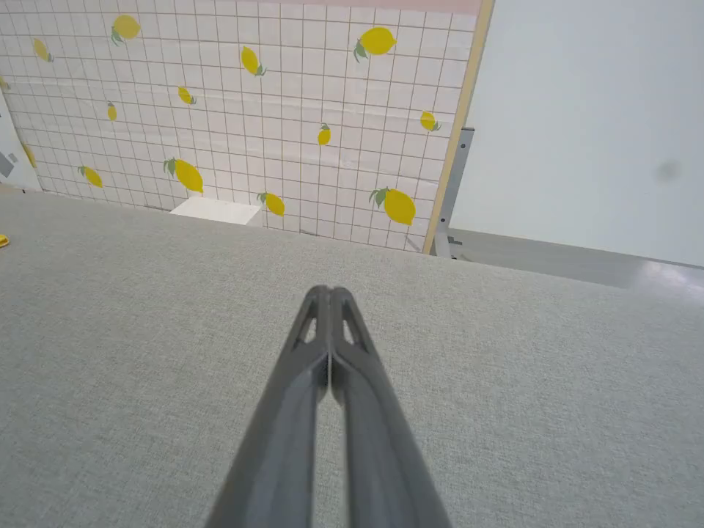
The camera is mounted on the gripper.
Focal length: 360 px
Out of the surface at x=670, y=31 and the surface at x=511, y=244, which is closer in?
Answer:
The surface at x=670, y=31
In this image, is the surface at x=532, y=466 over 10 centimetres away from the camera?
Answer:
Yes
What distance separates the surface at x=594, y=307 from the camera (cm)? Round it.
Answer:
39 centimetres
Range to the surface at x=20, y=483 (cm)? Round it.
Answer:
18 centimetres
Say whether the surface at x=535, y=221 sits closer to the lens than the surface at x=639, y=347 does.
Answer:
No
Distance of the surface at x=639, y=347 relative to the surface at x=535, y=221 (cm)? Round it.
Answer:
79 centimetres
